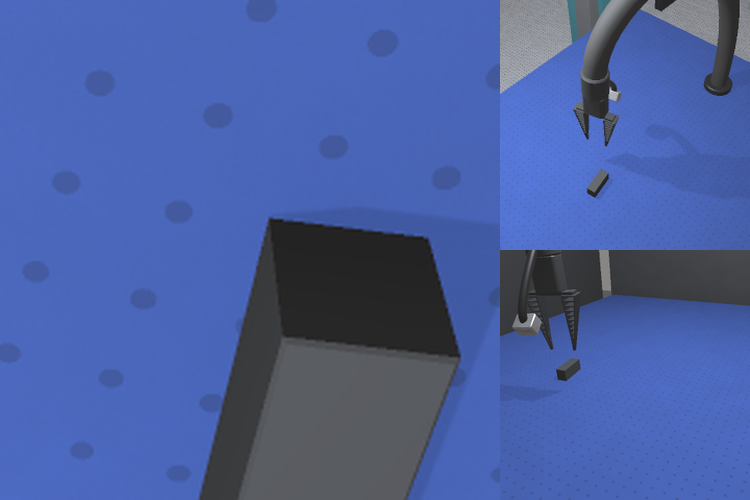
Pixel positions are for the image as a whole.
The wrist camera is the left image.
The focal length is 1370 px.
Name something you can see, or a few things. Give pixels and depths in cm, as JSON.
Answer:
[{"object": "block", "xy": [318, 439], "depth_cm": 19.7}]

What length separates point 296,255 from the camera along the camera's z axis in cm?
20.2

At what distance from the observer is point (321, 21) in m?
0.190

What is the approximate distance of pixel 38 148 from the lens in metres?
0.199

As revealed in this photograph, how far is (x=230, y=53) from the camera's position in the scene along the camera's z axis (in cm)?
19.2

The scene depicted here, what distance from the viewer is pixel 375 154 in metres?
0.203

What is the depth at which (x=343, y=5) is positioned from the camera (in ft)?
0.619

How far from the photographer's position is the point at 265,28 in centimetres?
19.0

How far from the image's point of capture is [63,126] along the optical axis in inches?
7.76
